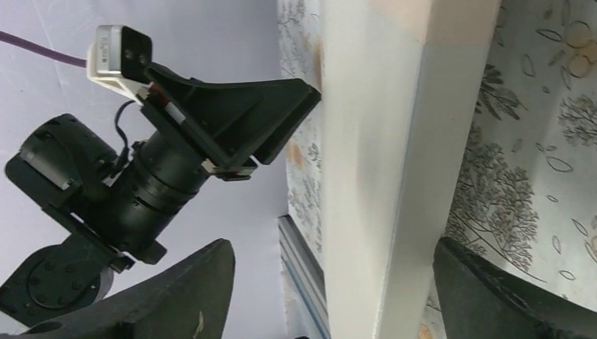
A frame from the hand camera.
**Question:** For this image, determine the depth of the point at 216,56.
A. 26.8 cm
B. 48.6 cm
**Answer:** B

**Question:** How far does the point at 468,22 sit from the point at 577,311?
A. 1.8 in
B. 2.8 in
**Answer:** B

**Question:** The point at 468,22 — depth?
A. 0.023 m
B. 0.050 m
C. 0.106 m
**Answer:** C

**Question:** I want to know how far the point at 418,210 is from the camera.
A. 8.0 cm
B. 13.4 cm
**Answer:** B

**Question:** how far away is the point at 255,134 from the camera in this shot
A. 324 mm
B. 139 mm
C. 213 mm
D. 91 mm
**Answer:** A

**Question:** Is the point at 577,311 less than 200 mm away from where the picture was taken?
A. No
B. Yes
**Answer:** B

